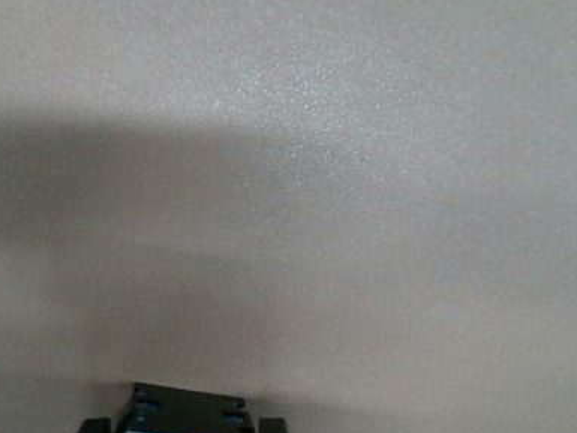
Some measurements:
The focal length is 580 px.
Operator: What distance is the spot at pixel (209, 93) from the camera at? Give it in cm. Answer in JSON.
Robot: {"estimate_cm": 14.9}
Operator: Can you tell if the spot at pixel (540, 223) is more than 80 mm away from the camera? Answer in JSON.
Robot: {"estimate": true}
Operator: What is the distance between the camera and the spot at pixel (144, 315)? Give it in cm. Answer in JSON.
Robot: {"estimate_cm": 15.4}
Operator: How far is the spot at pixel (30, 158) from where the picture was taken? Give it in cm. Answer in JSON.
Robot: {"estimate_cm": 14.2}
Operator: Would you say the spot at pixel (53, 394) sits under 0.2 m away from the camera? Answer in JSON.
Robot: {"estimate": true}
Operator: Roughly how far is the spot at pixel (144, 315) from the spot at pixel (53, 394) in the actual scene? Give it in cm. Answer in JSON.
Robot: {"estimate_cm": 3.4}
